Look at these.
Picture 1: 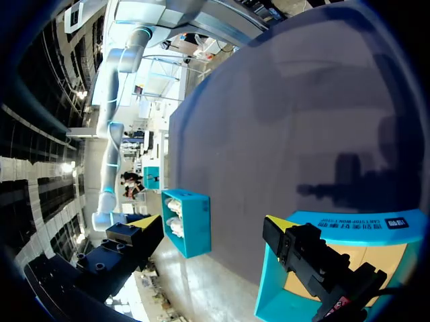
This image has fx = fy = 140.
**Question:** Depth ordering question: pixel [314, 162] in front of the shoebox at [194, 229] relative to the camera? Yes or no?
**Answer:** yes

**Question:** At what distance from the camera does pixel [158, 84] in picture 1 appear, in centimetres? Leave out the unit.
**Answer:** 363.2

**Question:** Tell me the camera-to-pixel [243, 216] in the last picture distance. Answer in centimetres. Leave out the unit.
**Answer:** 46.6

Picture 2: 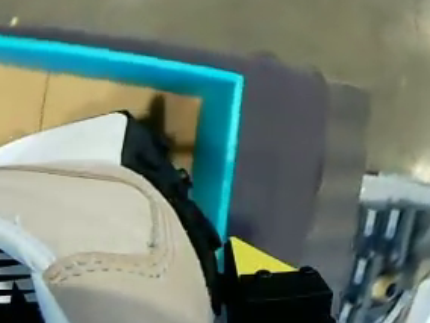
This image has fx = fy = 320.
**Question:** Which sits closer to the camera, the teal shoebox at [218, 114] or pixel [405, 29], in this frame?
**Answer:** teal shoebox at [218, 114]

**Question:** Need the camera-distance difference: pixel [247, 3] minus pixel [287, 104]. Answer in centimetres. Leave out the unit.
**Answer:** 77.1

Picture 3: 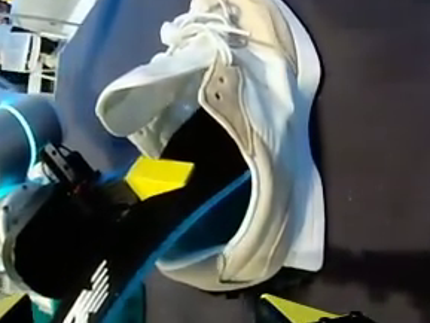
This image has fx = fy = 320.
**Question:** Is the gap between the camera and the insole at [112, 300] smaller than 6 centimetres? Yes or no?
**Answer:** no

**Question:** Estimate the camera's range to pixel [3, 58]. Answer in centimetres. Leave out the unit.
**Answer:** 287.6

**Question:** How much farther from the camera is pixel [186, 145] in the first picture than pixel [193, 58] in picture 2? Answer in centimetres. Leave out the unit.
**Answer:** 46.4

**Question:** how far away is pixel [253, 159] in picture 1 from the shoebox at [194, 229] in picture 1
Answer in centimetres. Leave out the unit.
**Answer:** 40.4

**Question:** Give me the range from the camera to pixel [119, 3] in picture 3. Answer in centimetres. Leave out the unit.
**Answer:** 58.2

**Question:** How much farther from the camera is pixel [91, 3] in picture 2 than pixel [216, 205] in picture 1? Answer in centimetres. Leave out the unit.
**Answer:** 46.3

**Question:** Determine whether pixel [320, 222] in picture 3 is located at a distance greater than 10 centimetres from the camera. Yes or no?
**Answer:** yes

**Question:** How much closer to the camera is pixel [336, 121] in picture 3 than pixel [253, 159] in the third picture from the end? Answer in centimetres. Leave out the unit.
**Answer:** 20.9

